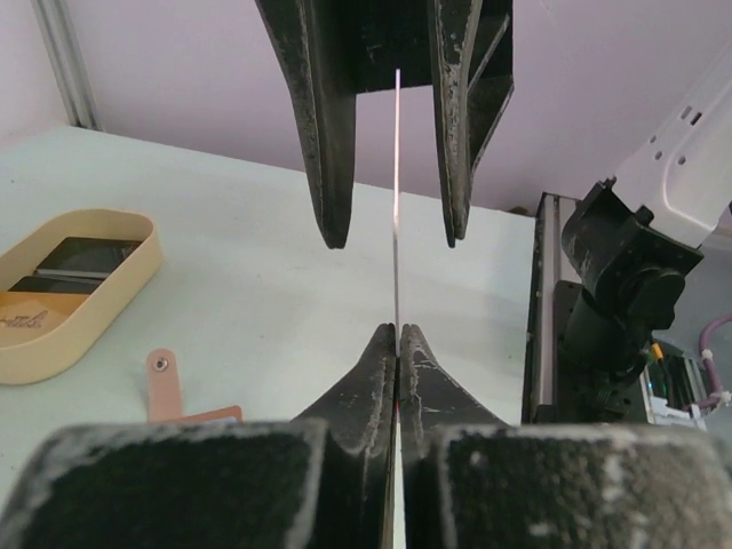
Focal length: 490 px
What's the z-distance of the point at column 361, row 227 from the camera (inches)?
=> 22.8 in
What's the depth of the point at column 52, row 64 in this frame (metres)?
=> 0.749 m
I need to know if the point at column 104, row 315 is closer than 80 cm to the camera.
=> Yes
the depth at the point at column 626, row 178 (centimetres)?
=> 33.1 cm
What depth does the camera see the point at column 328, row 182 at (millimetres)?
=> 132 mm
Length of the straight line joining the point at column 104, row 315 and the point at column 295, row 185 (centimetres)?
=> 30.7 cm
